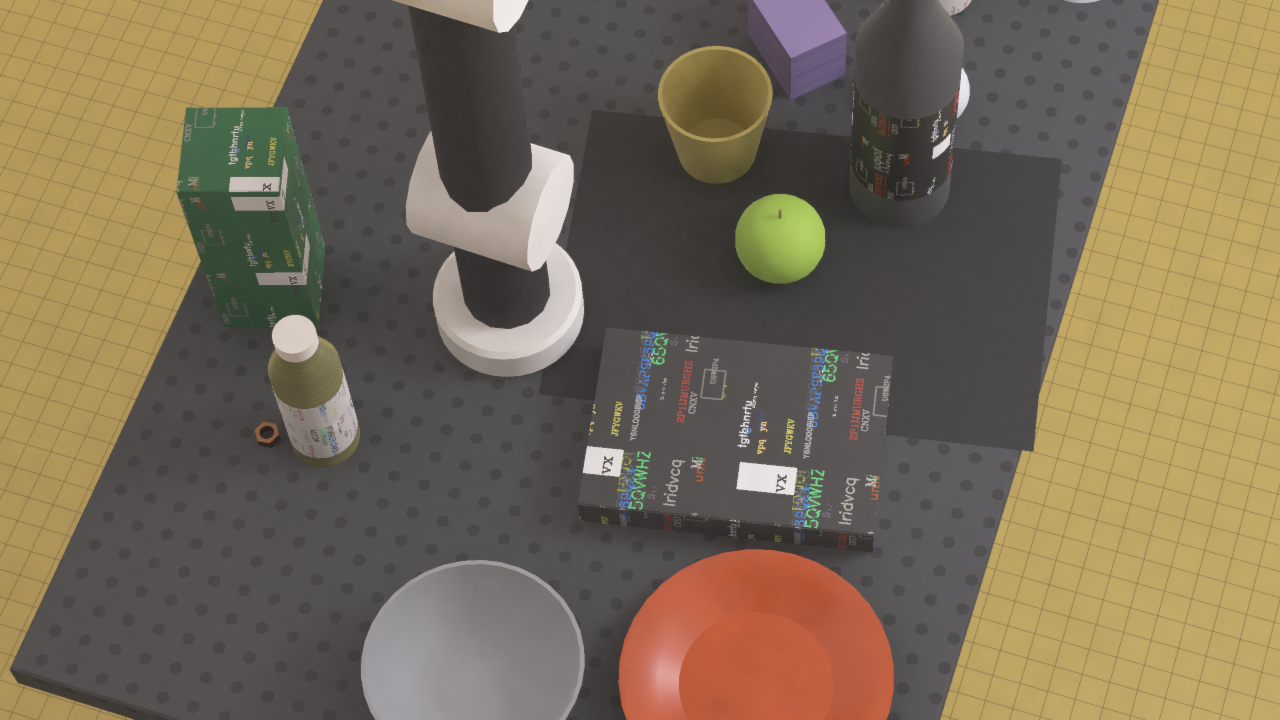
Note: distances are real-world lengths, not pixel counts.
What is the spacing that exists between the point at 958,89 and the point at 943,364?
0.21m

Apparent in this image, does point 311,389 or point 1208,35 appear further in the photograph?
point 1208,35

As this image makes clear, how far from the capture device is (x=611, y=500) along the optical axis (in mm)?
2006

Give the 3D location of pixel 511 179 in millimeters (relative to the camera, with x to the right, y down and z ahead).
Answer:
(-86, -121, 1901)

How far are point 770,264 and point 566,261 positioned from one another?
151 millimetres

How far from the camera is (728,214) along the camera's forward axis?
214.6 cm

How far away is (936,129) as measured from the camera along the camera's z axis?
79.69 inches

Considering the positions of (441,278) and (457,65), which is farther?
(441,278)

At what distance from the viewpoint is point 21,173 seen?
3312 mm

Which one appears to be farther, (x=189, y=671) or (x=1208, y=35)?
(x=1208, y=35)

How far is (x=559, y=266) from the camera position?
209.1 cm

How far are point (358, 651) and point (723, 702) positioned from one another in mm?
260

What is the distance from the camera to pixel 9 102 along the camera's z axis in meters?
3.36

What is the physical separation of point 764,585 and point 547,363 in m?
0.24

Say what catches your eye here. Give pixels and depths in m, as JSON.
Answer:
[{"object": "block", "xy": [798, 42], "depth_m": 2.149}, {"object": "bottle", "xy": [312, 394], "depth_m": 1.964}]

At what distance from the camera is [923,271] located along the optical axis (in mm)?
2116

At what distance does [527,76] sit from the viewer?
87.16 inches

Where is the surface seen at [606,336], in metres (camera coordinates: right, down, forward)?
(-0.024, -0.017, 2.069)
